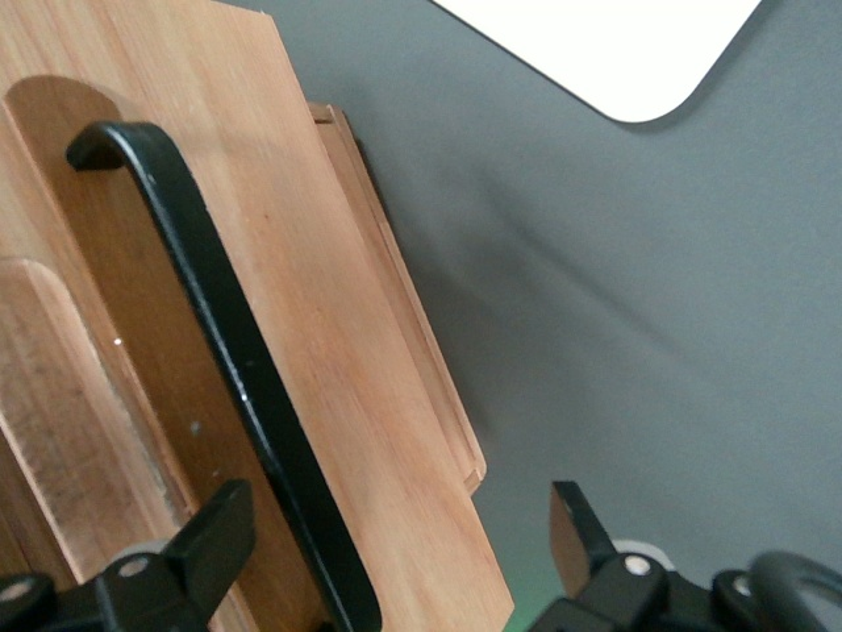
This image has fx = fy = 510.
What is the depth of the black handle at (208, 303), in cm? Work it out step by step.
True span ≈ 14.7 cm
Edges: (103, 121), (370, 583)
Span in the image = sqrt((370 - 103)^2 + (583 - 121)^2) = 534 px
Depth = focal length * true span / span in the image = 510 * 14.7 / 534 = 14.0 cm
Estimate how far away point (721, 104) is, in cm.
28.9
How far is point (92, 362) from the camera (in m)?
0.143
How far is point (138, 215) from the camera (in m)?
0.154
